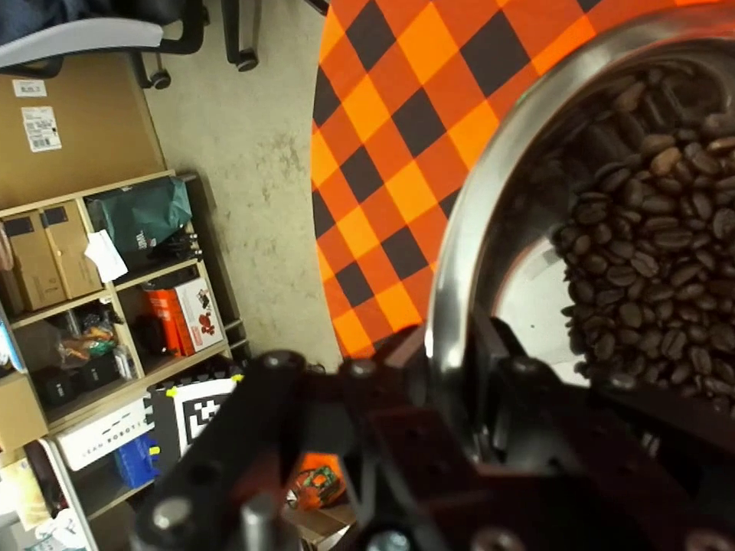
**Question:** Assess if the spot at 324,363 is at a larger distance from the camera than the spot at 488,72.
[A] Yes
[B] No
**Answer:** [A]

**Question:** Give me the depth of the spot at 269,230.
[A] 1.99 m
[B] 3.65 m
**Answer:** [A]

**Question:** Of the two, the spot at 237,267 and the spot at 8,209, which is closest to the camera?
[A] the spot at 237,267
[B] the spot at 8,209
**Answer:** [B]

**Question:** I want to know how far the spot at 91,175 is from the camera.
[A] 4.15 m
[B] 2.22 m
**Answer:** [B]

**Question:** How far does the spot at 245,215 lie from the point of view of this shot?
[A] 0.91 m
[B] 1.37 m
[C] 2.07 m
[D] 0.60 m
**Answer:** [C]

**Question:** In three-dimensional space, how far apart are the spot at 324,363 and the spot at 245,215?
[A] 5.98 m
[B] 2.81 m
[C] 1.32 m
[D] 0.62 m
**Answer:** [D]

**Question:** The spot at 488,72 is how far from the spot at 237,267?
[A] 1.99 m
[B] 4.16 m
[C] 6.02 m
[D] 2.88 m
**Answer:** [A]

